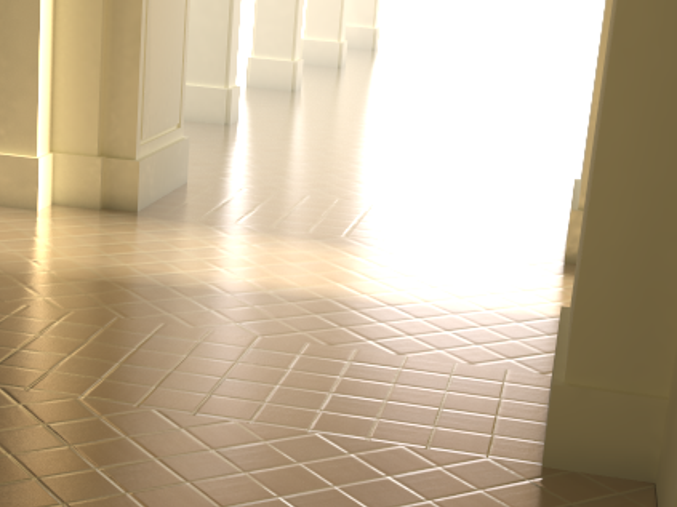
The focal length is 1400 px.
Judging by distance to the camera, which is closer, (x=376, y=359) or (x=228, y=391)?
(x=228, y=391)

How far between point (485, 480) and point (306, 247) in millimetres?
4589

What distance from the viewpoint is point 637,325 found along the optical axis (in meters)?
6.59

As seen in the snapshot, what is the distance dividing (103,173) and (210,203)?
1.06 m

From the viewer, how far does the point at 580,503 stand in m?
6.37

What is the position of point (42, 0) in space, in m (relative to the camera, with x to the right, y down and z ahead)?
(-2.33, -1.98, 11.06)

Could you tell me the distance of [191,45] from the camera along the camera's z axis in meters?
16.6

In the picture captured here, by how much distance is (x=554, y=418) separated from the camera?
6700 millimetres

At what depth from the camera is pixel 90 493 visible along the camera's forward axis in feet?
19.6

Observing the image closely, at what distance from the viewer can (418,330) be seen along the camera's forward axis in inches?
350

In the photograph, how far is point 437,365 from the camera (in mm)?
8203

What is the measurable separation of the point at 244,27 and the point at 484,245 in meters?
20.0

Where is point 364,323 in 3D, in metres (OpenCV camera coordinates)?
(0.16, 0.45, 8.93)

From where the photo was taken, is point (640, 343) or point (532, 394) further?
point (532, 394)

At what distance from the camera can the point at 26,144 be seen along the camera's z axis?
1129 cm

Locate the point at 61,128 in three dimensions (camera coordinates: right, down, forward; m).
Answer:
(-2.28, -1.02, 11.53)

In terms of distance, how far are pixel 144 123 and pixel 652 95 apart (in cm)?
615

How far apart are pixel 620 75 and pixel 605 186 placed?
19.6 inches

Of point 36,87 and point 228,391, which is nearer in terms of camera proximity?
point 228,391

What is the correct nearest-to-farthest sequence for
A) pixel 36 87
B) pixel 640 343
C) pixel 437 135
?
pixel 640 343 < pixel 36 87 < pixel 437 135

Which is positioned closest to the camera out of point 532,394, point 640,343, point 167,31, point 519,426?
point 640,343

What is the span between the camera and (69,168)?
1156cm

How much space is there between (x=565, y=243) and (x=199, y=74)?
251 inches
